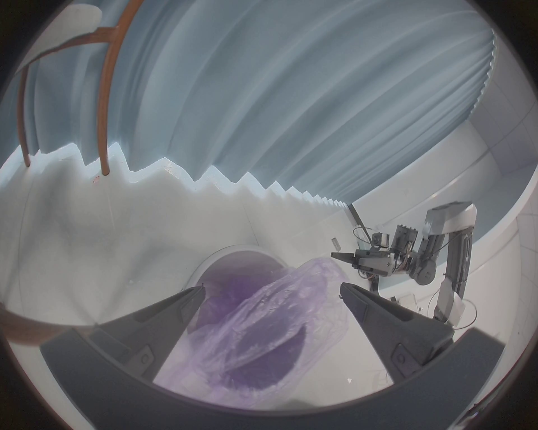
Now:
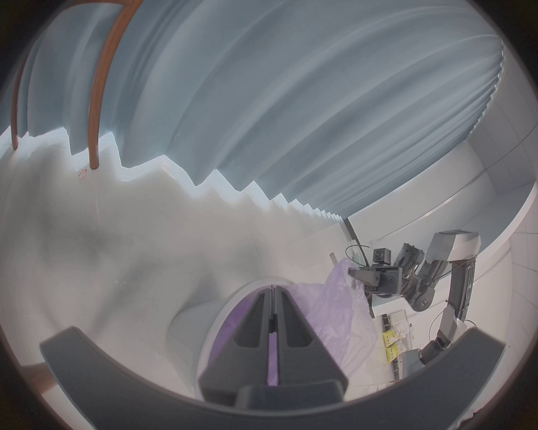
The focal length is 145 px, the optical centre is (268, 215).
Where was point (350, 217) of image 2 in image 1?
[354, 202]
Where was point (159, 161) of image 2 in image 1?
[161, 163]
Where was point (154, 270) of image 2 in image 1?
[163, 255]
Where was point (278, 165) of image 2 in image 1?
[269, 156]
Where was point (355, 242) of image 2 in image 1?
[359, 226]
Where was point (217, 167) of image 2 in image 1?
[213, 163]
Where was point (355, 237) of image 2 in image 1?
[360, 222]
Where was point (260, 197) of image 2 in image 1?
[256, 187]
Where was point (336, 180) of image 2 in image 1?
[331, 165]
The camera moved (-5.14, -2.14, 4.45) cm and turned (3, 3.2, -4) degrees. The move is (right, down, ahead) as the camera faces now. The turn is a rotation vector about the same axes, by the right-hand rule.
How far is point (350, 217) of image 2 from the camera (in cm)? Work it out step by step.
Match in image 1: (354, 202)
Lens distortion: too large to triangulate
Depth by eye ≈ 206.8 cm
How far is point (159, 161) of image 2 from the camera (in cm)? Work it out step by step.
Match in image 1: (161, 163)
Lens distortion: too large to triangulate
Depth by eye ≈ 36.3 cm
